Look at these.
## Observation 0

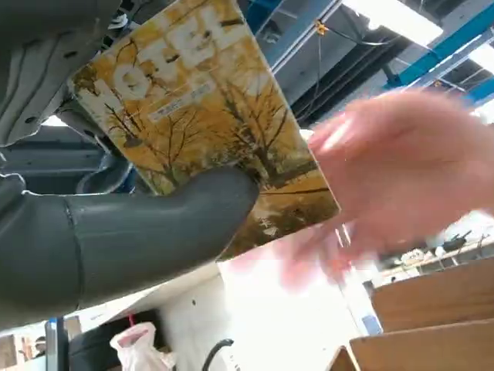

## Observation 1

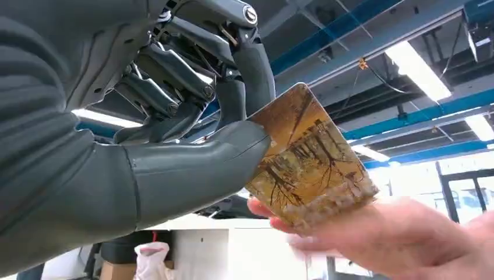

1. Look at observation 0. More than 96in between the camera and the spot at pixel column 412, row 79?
yep
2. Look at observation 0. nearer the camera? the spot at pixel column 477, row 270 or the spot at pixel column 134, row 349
It's the spot at pixel column 477, row 270.
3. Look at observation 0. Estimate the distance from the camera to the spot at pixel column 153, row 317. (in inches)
The depth is 35.4in.
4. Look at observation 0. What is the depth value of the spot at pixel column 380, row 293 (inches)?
Approximately 7.4in.
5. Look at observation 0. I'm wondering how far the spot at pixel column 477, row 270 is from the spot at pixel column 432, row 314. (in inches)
Just about 1.3in.
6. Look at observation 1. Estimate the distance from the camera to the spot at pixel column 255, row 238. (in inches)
Looks like 17.6in.
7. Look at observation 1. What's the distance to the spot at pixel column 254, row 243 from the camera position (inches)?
About 17.4in from the camera.
